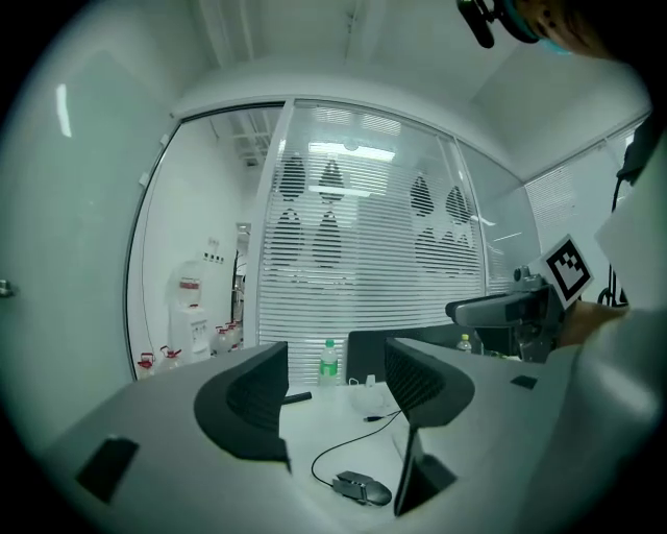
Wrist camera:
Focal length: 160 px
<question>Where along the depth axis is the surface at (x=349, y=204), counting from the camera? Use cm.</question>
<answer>About 73 centimetres from the camera.</answer>
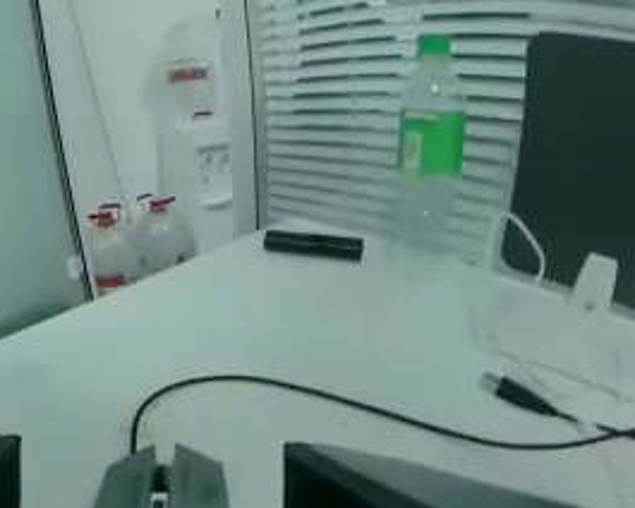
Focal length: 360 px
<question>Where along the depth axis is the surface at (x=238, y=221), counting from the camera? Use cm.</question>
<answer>About 63 centimetres from the camera.</answer>
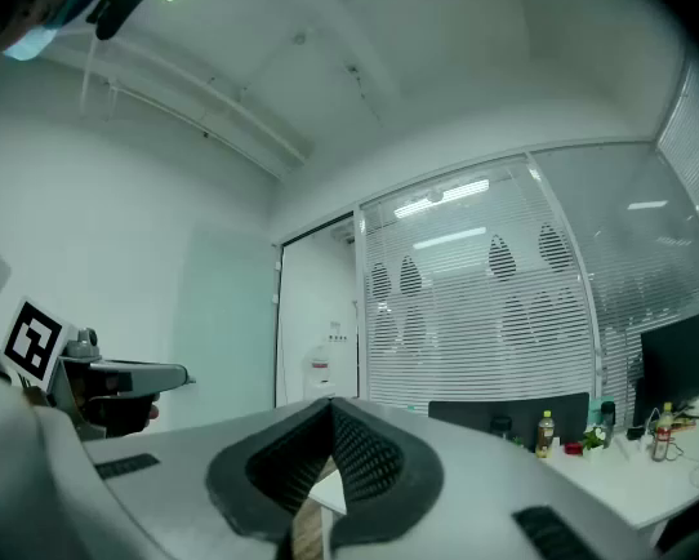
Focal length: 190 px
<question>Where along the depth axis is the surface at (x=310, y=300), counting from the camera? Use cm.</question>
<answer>About 245 centimetres from the camera.</answer>
